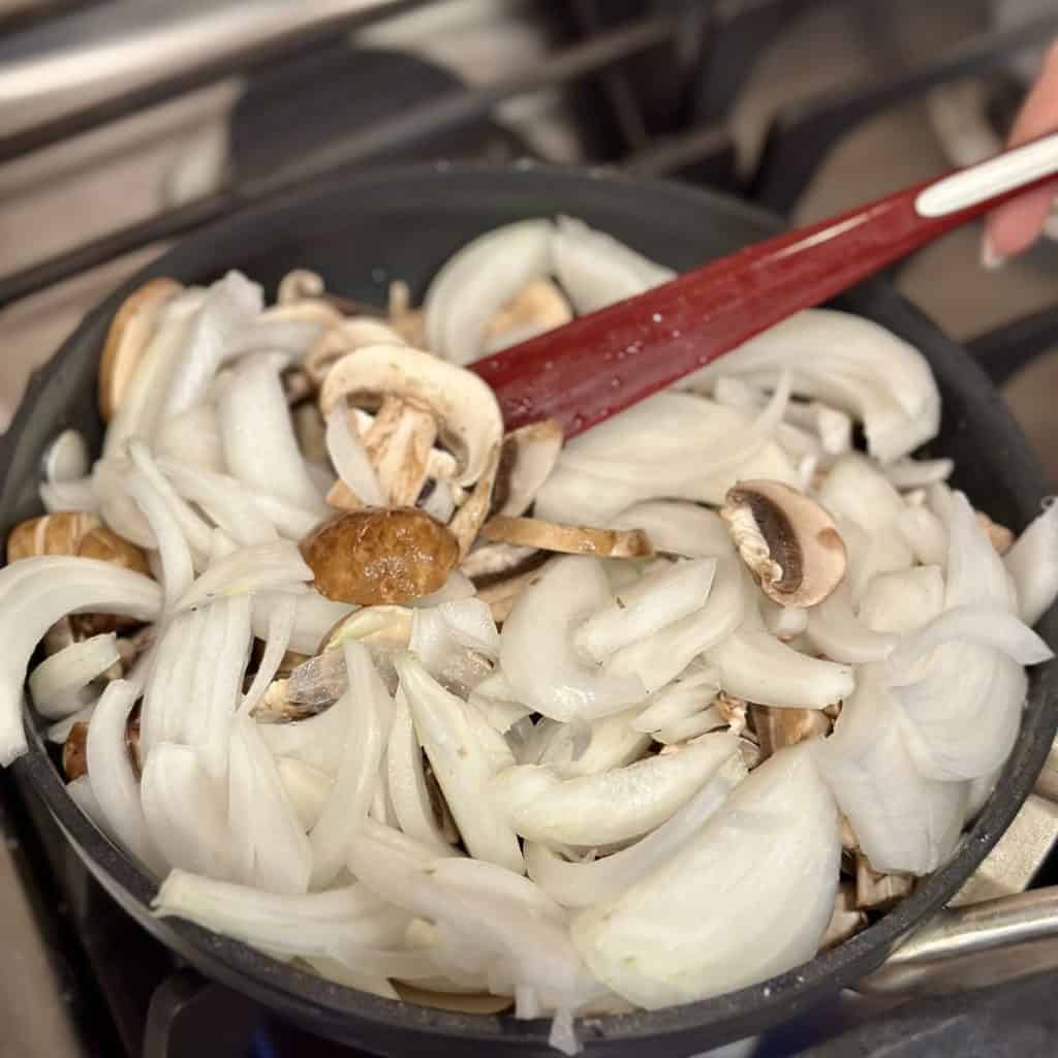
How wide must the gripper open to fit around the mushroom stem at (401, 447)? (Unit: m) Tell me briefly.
About 0.017 m.
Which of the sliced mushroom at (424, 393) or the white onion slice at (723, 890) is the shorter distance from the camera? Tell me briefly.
That would be the white onion slice.
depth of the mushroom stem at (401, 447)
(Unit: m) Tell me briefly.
Depth: 0.479 m.
